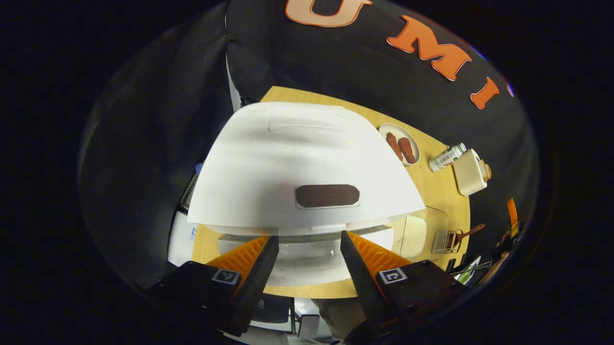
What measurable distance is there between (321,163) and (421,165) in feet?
1.831

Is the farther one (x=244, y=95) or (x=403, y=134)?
(x=244, y=95)

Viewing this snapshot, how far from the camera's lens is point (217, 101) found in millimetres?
725

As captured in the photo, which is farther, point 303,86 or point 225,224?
point 303,86

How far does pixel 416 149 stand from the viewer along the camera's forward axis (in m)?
0.496

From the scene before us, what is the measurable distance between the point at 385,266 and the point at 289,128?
0.674 feet

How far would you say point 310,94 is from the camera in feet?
1.853

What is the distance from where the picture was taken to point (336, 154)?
178 mm

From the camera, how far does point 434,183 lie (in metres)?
0.454

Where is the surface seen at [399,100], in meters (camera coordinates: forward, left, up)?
(0.496, -0.397, 0.359)

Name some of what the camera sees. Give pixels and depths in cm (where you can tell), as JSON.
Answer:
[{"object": "wire chopstick holder", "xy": [446, 241]}, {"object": "green label", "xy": [447, 157]}, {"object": "white rice cooker", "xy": [307, 167], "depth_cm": 15.9}, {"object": "light wooden counter", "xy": [439, 184]}, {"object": "brown wooden spoon", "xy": [464, 235]}, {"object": "white toaster", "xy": [472, 172]}]

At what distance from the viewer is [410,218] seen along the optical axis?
33.4 cm

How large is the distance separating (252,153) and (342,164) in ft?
0.336

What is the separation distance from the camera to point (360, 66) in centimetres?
42.3

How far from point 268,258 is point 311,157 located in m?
0.124

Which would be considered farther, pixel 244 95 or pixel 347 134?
pixel 244 95

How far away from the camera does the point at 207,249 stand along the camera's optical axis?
282mm

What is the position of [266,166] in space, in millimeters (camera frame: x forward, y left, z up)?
(153, 41, 9)
